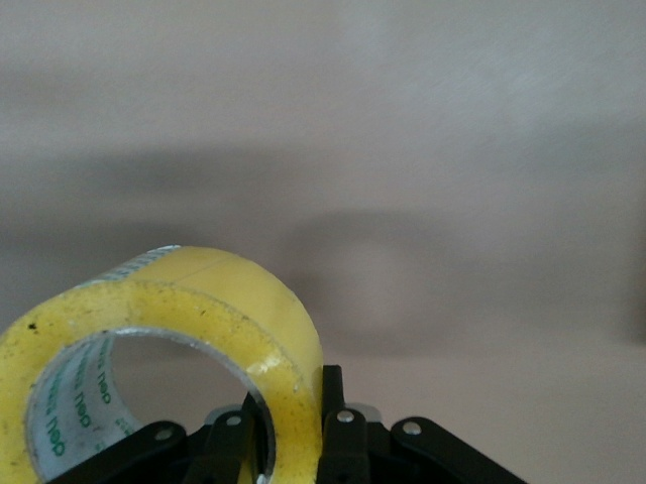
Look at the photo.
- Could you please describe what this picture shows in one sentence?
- A black gripper is holding a roll of yellow tape in front of a plain, greyish surface with soft shadows on it.
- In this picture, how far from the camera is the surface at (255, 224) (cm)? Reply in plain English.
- Roughly 27.8cm from the viewpoint.
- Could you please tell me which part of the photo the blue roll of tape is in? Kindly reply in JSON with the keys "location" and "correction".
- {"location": "lower left", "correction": "The roll of tape is yellow, not blue."}
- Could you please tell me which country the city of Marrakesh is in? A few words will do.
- It is in Morocco.
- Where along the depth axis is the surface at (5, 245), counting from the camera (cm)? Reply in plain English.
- That's 28.7cm.
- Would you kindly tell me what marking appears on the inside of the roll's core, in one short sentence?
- The inside of the core has repeated green lettering printed on a whitish background.
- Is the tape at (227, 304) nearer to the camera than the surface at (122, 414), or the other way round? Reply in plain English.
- The tape at (227, 304) is the nearer one.
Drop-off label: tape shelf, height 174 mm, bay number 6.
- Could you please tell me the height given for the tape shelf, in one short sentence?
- The height given for the tape shelf is 174 mm.
